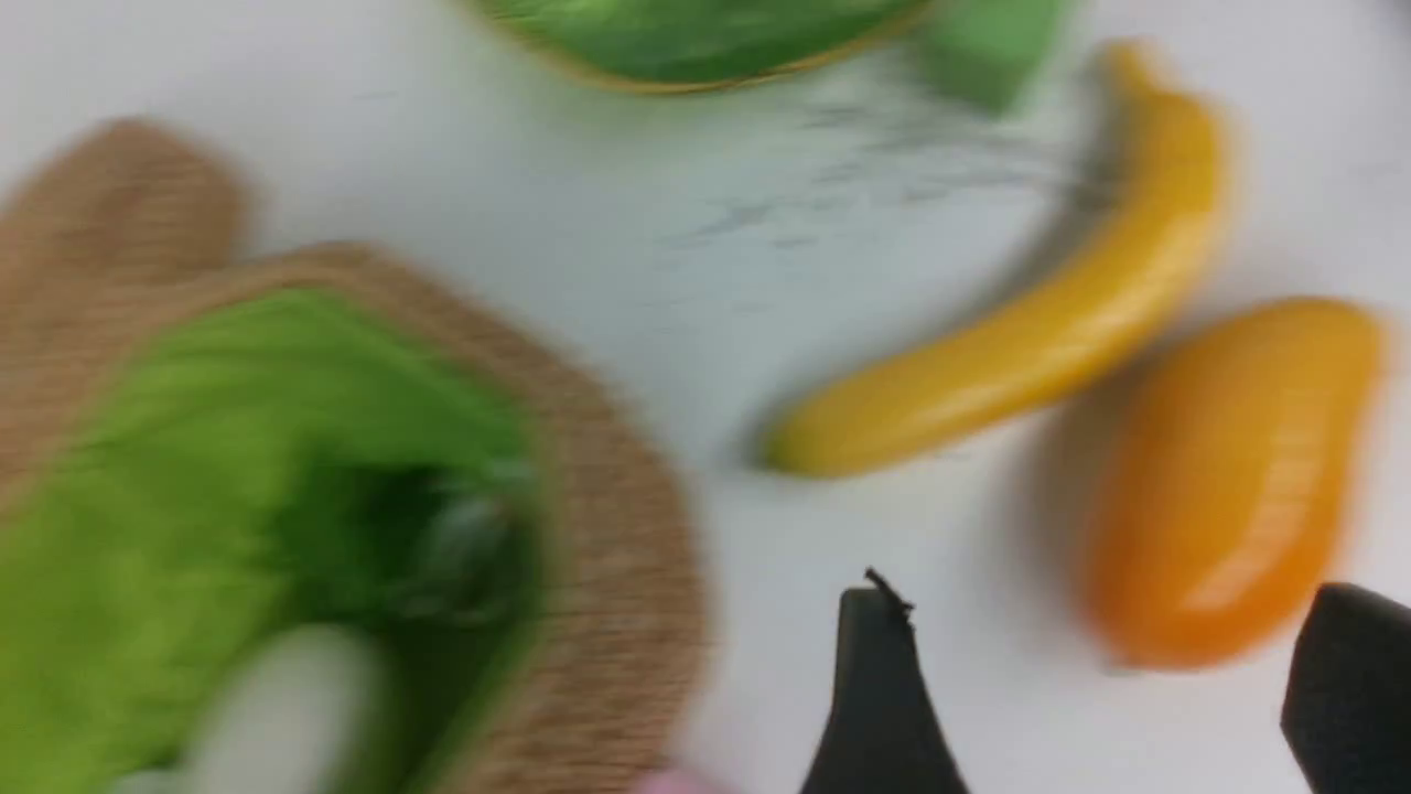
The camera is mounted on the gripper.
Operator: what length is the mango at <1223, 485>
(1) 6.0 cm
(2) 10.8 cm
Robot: 2
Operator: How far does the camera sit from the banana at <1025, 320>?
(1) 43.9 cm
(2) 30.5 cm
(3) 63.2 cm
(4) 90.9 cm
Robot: 2
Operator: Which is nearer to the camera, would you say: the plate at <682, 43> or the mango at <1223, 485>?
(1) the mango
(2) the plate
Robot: 1
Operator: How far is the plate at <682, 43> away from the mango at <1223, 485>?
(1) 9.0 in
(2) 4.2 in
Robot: 1
